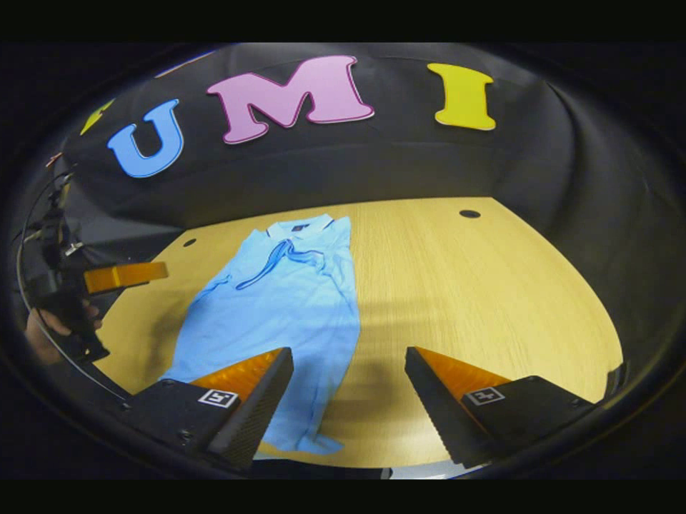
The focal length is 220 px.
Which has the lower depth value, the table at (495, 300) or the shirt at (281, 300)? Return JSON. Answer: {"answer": "table"}
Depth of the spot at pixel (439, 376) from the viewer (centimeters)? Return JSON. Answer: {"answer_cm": 8.9}
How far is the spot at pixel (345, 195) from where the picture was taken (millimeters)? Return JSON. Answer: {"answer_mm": 650}
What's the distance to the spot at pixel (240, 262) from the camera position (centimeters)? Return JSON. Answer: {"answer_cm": 48.9}
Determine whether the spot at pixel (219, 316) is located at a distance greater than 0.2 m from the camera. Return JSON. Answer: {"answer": true}
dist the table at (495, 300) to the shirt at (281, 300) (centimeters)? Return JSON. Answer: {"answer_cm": 35.8}
